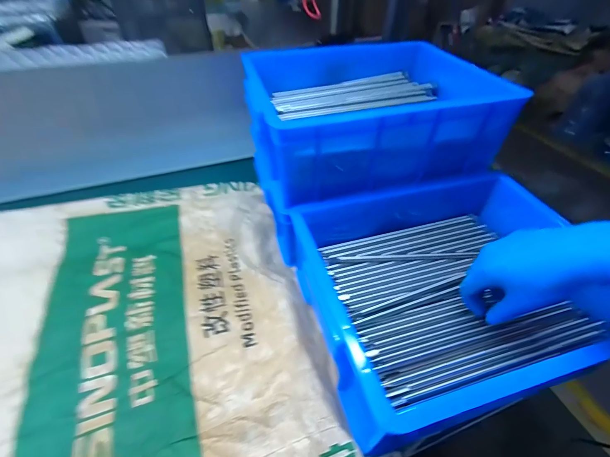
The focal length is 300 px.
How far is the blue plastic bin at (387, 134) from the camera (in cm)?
45.9
